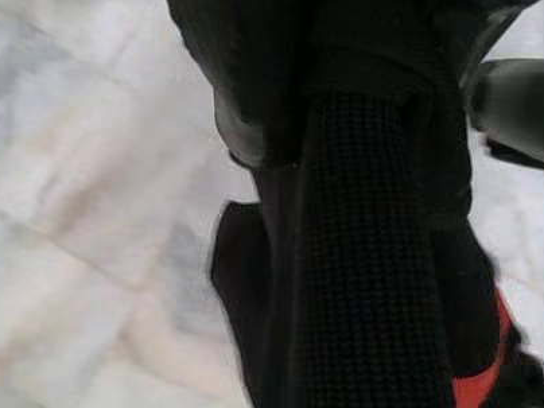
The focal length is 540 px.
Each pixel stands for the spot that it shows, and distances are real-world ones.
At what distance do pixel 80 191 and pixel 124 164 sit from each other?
0.275 feet

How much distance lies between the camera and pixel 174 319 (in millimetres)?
860

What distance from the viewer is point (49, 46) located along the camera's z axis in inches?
31.23

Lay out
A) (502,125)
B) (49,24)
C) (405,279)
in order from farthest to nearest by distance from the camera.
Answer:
(49,24) → (502,125) → (405,279)

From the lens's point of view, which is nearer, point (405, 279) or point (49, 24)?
point (405, 279)

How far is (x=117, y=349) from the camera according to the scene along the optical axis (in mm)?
875

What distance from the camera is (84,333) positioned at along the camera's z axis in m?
0.87

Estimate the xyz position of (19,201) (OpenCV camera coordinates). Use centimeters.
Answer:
(-39.4, -0.4, 84.5)

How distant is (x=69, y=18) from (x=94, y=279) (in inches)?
15.59

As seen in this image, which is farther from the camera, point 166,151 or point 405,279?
point 166,151

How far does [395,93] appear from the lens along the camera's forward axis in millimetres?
62

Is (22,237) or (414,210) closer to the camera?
(414,210)

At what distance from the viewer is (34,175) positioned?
0.84 metres

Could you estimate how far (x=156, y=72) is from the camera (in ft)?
2.58

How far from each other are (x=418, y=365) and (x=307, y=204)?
0.071 ft

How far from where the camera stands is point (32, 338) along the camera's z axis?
2.889 feet

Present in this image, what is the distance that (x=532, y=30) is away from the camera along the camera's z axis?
73.6 cm

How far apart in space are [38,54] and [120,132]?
164 millimetres

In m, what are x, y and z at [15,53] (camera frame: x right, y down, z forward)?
(-0.380, -0.223, 0.802)

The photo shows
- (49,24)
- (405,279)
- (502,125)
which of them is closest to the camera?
(405,279)

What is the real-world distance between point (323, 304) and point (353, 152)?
0.02 meters

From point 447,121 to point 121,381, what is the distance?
0.91 m

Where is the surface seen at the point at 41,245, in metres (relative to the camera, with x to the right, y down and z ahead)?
(-0.365, 0.066, 0.855)
